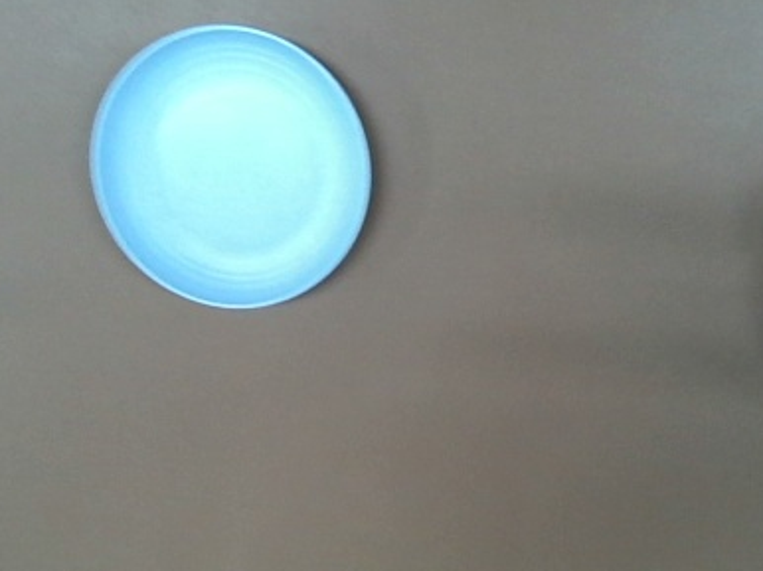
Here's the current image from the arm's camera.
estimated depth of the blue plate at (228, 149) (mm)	561
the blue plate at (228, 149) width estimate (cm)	20.0
